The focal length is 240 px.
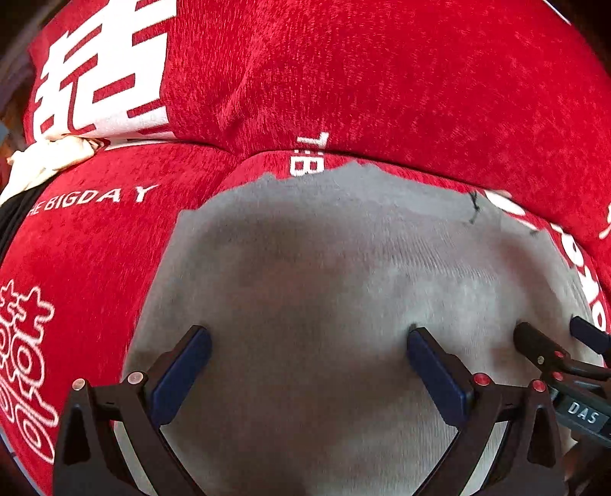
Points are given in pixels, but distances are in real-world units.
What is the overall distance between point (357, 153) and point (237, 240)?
143mm

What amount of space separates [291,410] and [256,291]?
6.9 cm

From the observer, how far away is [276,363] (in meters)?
0.11

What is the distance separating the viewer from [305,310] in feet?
0.42

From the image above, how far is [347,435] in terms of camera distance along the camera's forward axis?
9.0cm

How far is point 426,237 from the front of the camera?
0.16 metres

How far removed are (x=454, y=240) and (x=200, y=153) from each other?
266 mm

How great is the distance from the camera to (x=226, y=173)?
22.4 cm

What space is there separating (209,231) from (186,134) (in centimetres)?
14.7

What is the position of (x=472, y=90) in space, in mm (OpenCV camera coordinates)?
(138, -140, 123)

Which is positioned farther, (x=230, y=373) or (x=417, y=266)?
(x=417, y=266)

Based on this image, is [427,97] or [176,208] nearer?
[427,97]

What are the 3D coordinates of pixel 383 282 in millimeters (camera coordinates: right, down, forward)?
(46, 16, 139)

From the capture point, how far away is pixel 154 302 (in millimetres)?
123

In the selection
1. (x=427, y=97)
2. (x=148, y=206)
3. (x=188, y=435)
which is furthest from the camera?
(x=148, y=206)

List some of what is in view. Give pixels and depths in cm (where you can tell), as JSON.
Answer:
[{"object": "red backrest", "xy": [382, 76], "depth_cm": 14.0}, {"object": "small grey knit garment", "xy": [325, 275], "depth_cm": 14.0}, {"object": "sofa seat cover", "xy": [96, 267]}]

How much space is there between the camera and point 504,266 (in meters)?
0.15

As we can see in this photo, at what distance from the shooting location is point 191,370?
0.294 ft
